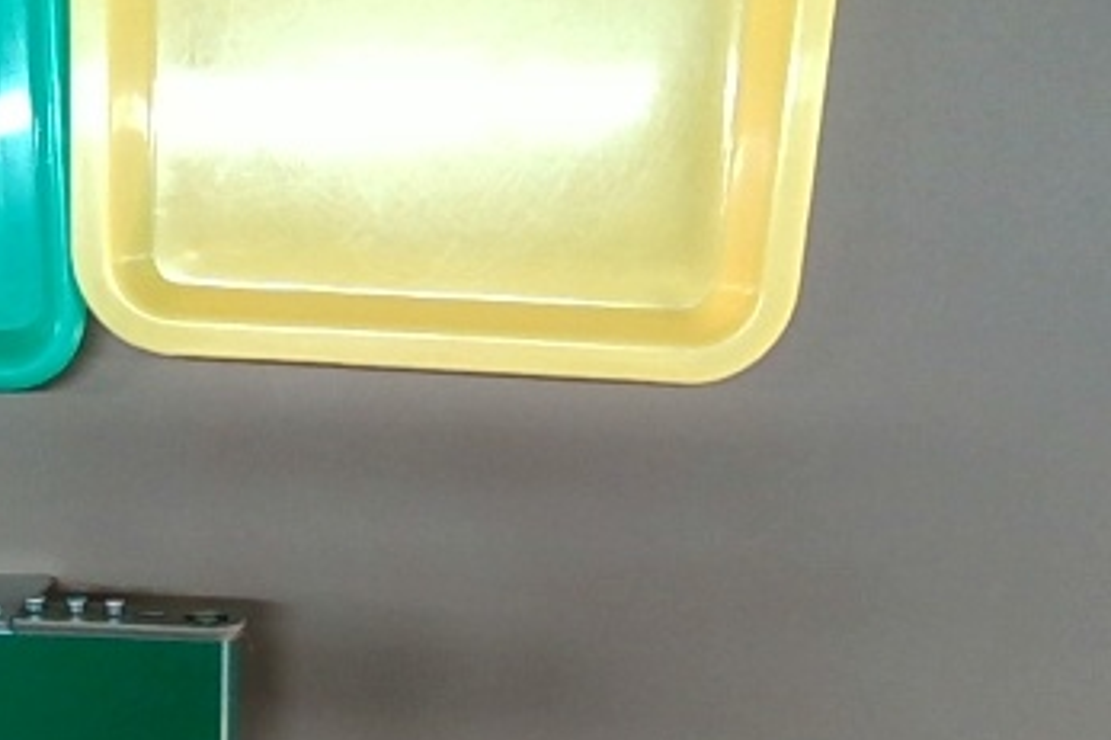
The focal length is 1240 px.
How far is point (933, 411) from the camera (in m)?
0.486
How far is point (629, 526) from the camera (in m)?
0.499
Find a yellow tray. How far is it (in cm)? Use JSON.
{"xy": [449, 62], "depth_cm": 45.7}
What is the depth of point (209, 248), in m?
0.476
